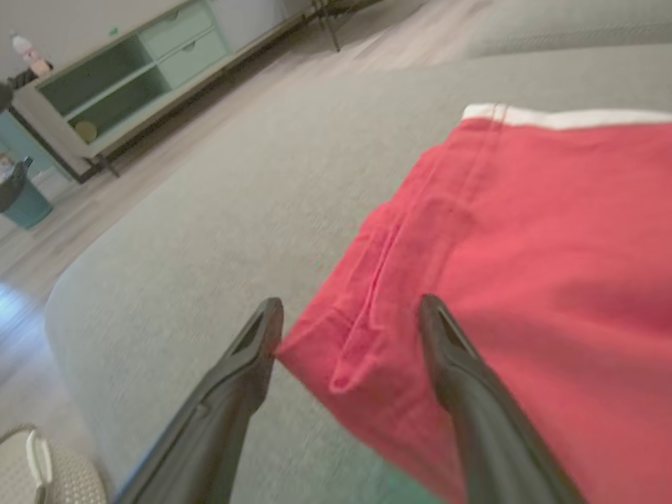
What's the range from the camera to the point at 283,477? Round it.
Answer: roughly 14cm
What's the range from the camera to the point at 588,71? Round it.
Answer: roughly 25cm
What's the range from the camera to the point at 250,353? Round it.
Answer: roughly 9cm
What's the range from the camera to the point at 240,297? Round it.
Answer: roughly 22cm
